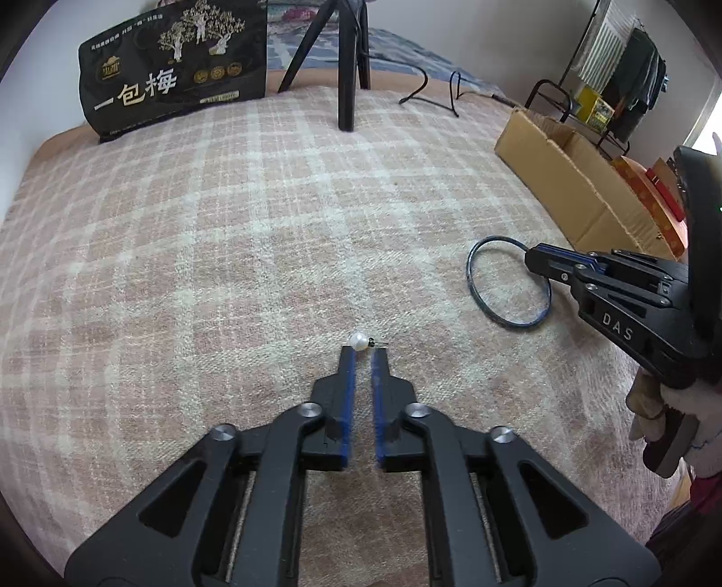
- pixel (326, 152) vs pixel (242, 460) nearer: Pixel (242, 460).
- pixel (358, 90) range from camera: 11.8 inches.
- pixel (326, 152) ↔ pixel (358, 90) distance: 6.8 inches.
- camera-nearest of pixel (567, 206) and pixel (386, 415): Pixel (386, 415).
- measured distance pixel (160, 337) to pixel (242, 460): 3.7 inches.
